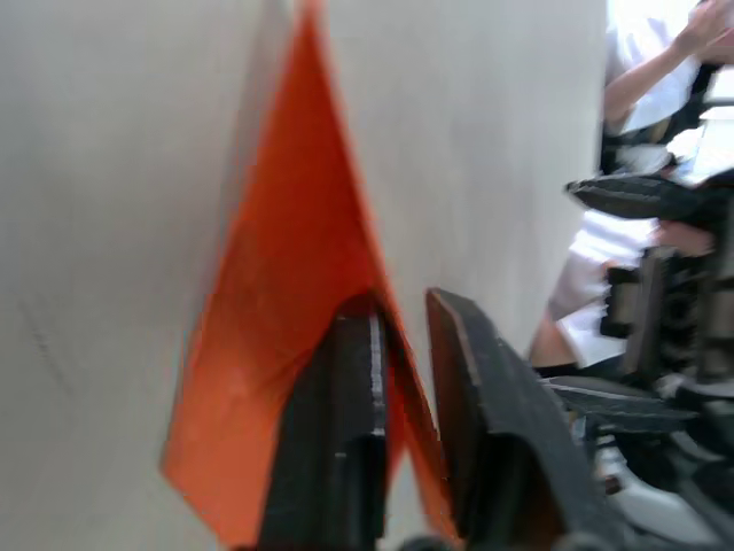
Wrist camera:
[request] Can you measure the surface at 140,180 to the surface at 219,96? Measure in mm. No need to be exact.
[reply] 27 mm.
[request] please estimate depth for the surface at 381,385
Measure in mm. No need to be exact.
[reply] 65 mm.
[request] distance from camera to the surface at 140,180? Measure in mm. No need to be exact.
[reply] 87 mm.
